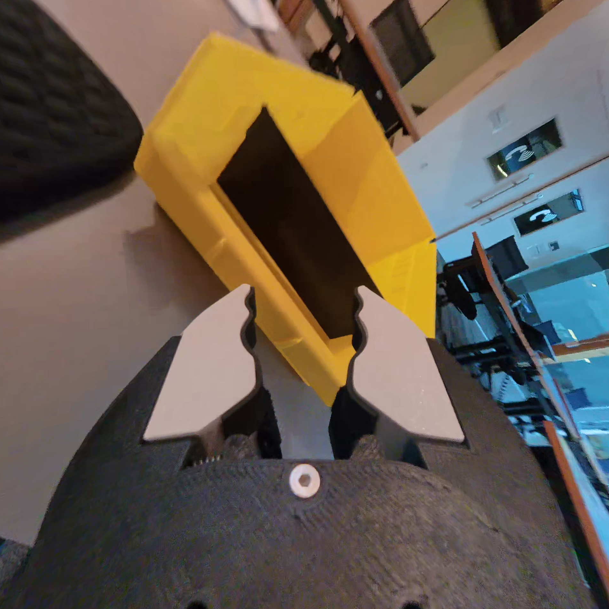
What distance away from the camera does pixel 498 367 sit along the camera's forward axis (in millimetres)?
3344

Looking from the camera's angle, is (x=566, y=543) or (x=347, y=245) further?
(x=347, y=245)

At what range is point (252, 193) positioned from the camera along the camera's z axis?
8.29 inches

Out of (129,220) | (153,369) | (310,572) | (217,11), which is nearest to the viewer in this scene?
(310,572)

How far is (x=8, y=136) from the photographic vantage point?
115 millimetres

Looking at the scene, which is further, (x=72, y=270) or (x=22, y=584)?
(x=72, y=270)

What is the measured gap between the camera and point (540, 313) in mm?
4475

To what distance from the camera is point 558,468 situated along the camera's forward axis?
1.054 meters

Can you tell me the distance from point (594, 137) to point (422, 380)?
5.452 metres

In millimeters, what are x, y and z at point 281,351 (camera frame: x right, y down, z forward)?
(-16, 34, 185)

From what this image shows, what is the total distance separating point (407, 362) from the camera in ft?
0.268

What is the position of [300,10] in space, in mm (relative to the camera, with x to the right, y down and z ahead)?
(-31, -2285, 1989)

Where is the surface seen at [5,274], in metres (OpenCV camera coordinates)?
(-0.132, -0.013, 0.114)

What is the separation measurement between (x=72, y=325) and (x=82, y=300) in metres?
0.014

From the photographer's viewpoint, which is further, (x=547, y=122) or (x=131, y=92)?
(x=547, y=122)

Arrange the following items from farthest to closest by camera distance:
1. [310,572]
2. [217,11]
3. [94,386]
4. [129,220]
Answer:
[217,11] → [129,220] → [94,386] → [310,572]

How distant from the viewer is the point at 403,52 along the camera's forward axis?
5.916 feet

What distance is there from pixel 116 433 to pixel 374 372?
6.9 centimetres

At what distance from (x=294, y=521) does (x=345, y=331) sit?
0.213 metres

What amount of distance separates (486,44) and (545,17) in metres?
0.892

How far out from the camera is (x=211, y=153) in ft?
0.588

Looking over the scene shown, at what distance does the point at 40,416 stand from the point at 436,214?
207.75 inches

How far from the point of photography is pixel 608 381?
4.791 m
